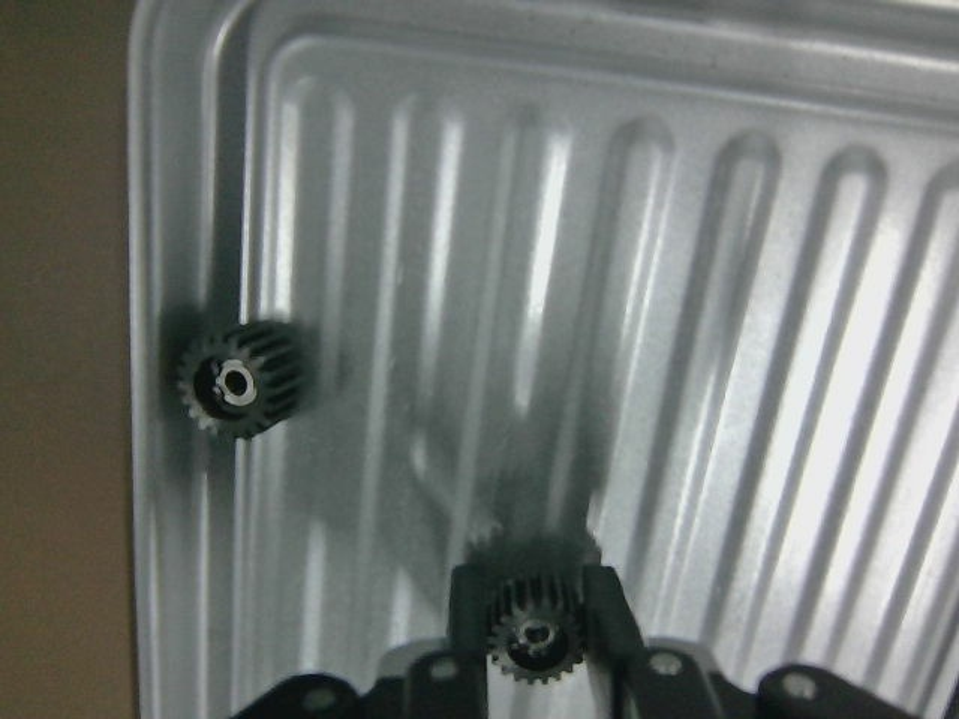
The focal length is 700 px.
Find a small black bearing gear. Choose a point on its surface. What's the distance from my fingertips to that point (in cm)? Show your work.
Where the fingertips would meet: pixel (533, 610), depth ≈ 16.0 cm
Small black bearing gear: pixel (237, 382), depth ≈ 13.5 cm
Forward = object depth - fingertip depth = 13.5 - 16.0 = -2.5 cm
Right of the fingertips ≈ -5.9 cm
Down from the fingertips ≈ -5.3 cm
Distance = √(forward² + right² + down²) = √((-2.5)² + (-5.9)² + (-5.3)²) = 8.3 cm
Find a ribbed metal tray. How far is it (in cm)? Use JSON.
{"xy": [610, 262], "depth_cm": 13.8}
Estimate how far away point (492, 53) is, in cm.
12.7
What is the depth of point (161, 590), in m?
0.160
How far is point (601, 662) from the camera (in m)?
0.119
